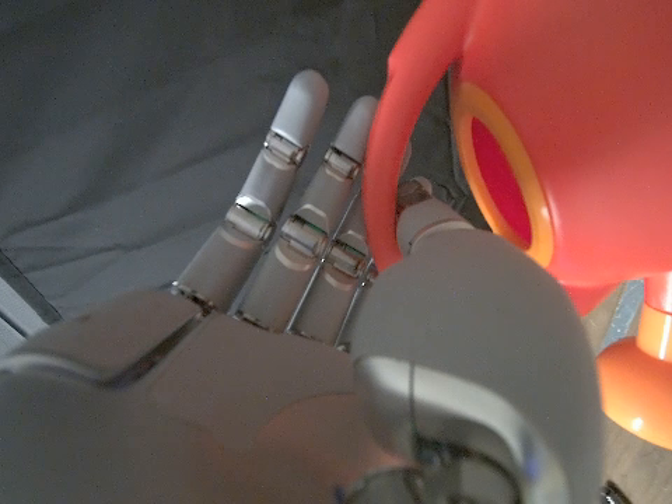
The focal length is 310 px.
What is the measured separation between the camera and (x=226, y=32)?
0.395 m

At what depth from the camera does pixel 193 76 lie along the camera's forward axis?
415 mm

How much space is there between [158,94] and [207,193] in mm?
135

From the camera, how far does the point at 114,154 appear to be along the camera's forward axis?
0.455 meters

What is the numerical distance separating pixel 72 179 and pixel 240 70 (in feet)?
0.964

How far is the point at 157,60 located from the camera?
403 mm

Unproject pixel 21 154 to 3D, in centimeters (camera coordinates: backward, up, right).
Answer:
(-44.5, 12.4, -43.6)

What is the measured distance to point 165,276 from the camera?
1.858 ft

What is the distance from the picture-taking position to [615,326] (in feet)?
1.173

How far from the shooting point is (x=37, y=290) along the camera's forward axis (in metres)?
0.557

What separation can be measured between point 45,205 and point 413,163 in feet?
1.867

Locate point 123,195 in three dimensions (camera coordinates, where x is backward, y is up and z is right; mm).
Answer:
(-485, 79, -324)

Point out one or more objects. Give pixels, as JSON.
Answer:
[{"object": "can", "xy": [588, 140]}]

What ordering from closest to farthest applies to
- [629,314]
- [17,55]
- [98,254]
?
[629,314], [17,55], [98,254]

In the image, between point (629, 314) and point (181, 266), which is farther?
point (181, 266)

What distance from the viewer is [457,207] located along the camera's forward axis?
54.7cm

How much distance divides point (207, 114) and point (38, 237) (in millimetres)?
344

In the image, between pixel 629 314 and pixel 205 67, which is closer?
pixel 629 314
